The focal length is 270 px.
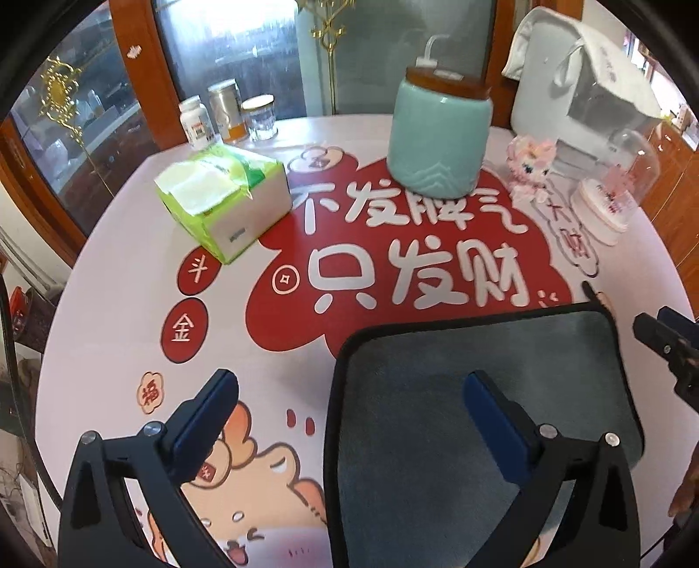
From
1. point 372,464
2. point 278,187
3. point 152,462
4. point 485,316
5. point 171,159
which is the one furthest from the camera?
point 171,159

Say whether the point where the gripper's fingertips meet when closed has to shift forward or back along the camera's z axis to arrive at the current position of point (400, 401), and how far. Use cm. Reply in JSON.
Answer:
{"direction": "forward", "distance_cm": 4.2}

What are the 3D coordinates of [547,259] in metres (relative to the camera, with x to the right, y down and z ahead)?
(0.223, -0.041, 0.237)

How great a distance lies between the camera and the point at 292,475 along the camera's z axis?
0.508ft

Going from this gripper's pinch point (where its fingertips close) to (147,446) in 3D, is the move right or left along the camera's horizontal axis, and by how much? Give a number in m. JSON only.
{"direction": "left", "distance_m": 0.060}

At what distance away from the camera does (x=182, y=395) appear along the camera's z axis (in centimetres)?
18.3

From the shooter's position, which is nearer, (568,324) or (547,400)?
(547,400)

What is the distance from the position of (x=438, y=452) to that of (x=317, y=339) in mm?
123

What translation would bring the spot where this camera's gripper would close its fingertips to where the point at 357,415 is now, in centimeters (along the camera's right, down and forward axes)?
(0.7, 4.6, 3.8)

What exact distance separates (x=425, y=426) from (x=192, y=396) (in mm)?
182

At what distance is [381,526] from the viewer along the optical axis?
12.7 centimetres

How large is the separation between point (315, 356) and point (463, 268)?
154mm

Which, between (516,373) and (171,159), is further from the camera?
(171,159)

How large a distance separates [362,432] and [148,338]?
0.710ft

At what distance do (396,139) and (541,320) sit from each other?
231 mm

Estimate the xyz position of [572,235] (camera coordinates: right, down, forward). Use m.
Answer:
(0.297, -0.080, 0.256)

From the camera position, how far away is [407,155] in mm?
248

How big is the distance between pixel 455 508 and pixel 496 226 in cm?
27.4

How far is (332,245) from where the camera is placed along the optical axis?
25.2 cm

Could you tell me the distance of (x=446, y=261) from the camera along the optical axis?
23.8 cm

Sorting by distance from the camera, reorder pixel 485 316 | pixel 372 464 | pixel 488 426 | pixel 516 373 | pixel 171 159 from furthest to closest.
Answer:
pixel 171 159 → pixel 485 316 → pixel 516 373 → pixel 372 464 → pixel 488 426

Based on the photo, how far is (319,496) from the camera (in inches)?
5.79

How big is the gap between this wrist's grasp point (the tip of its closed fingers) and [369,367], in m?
0.06

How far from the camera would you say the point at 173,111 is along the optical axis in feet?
1.16

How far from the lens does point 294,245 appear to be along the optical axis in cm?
25.4

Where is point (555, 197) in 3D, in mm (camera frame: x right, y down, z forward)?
(313, -149, 294)

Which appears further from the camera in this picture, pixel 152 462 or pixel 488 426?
pixel 488 426
